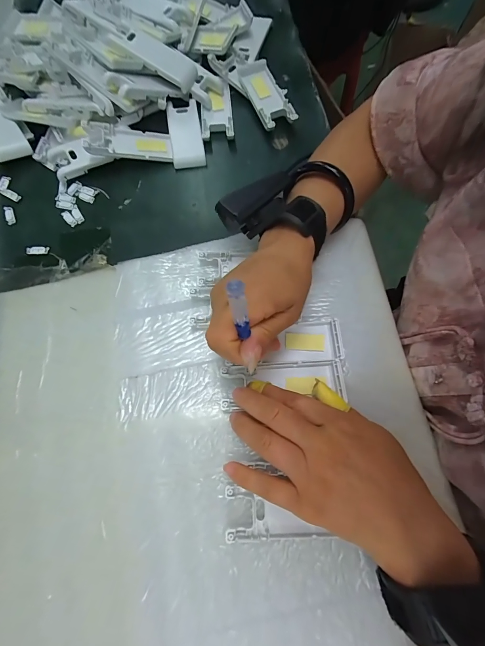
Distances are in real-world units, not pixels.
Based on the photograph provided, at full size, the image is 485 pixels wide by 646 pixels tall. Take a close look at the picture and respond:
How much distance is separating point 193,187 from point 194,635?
0.41 meters

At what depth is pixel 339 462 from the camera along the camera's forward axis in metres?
0.20

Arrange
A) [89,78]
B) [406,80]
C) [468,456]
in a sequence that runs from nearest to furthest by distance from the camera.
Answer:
[468,456] < [406,80] < [89,78]

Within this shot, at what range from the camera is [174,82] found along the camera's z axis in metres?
0.36

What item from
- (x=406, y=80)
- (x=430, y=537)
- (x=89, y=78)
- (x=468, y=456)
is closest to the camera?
(x=430, y=537)

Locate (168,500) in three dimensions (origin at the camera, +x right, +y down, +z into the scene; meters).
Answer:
(-0.059, 0.143, 0.248)

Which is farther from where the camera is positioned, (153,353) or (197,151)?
(197,151)

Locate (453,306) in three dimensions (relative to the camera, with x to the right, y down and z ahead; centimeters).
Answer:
(17.9, -1.4, 26.0)

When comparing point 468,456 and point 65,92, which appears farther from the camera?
point 65,92

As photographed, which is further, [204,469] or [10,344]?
[10,344]

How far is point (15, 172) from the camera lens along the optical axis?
0.36m

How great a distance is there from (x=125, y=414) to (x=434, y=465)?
0.27m

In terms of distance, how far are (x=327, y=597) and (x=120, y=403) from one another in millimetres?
220

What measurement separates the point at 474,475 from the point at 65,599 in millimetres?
314

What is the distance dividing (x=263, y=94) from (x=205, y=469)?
43.3cm

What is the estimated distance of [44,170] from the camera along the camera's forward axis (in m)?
0.37

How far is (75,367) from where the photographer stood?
28.4 centimetres

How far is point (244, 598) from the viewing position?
228mm

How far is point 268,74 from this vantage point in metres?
0.39

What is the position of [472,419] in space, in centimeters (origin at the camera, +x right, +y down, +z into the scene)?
(17.0, 7.1, 22.7)

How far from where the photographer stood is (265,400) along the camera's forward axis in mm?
232

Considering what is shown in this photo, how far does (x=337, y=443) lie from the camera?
0.690ft

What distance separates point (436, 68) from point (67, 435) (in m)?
0.44
